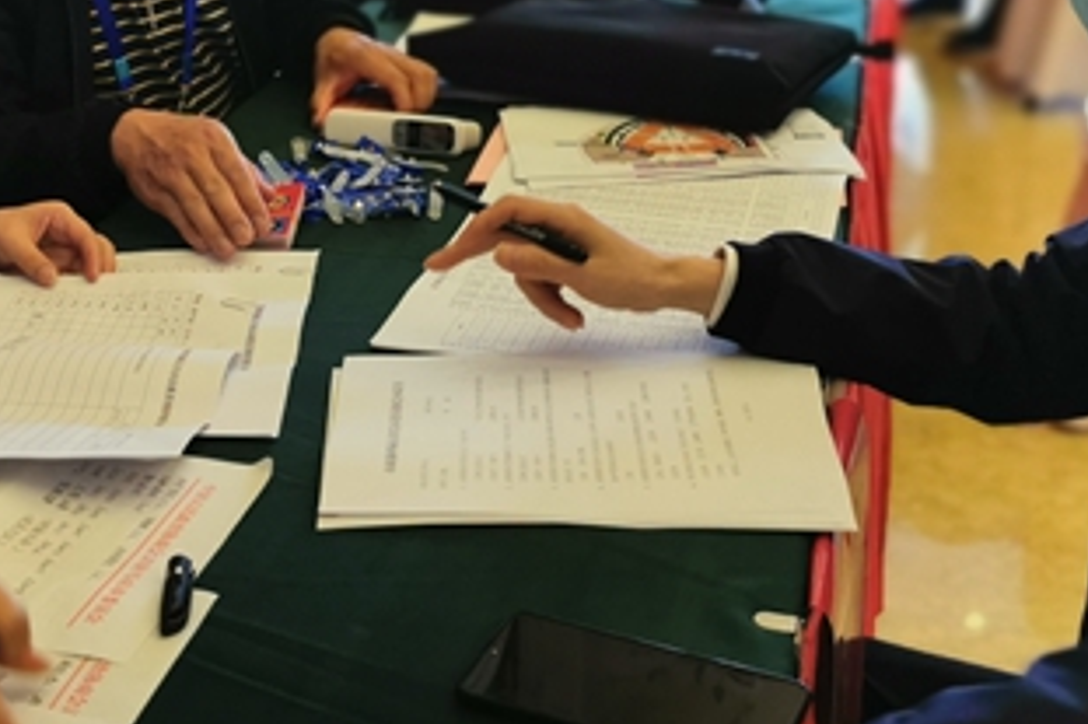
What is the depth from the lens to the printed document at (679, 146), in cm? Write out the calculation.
Edges: (505, 146), (848, 146)
Real size across the view ≈ 30.9 cm
Size in pixels = 848 - 505 = 343 px
Focal length ≈ 1750 px
Depth = focal length × real size / size in pixels = 1750 × 30.9 / 343 = 157.7 cm
